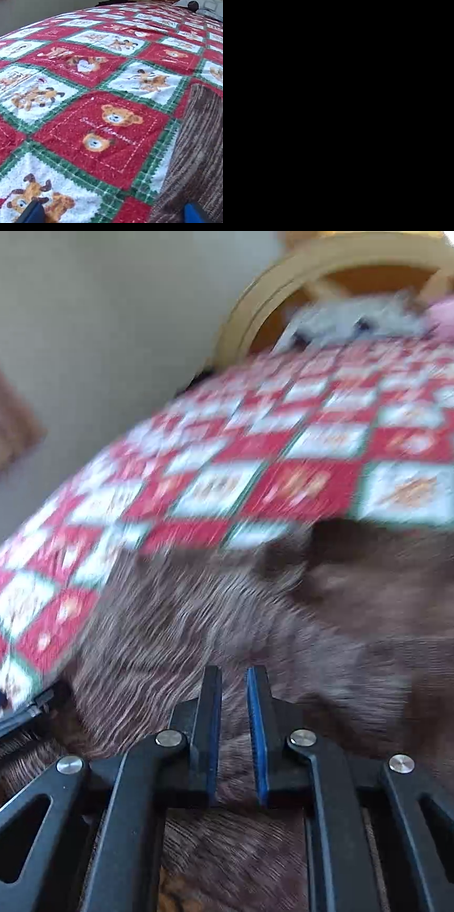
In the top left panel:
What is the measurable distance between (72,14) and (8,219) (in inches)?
24.32

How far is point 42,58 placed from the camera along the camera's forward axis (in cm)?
27.1

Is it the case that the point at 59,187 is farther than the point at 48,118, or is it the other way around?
the point at 48,118

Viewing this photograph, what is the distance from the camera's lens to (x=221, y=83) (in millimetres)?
240

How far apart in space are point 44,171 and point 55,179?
0.036 ft

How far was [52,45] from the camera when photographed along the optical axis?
0.313 metres

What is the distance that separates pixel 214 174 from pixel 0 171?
0.518 feet

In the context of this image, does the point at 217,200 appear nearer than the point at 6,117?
Yes

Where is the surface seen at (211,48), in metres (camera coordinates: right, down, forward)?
(0.225, -0.157, 0.378)

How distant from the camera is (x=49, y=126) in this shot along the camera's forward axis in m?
0.160

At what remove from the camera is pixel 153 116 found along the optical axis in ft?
0.581

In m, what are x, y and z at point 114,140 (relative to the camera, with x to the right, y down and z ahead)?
(0.003, 0.024, 0.150)

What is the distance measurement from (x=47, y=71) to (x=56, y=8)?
56.41 inches

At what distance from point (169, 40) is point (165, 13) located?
487 mm

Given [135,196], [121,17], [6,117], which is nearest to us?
[135,196]

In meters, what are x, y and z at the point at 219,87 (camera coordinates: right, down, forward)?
(0.147, -0.040, 0.232)

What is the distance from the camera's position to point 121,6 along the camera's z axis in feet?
2.477

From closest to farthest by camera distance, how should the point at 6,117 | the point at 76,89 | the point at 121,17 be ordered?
the point at 6,117 → the point at 76,89 → the point at 121,17

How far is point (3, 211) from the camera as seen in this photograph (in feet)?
0.311

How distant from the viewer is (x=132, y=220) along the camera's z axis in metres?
0.099

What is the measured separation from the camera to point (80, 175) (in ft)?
0.403

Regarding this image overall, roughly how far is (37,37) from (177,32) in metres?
0.369

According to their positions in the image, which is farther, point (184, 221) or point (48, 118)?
point (48, 118)
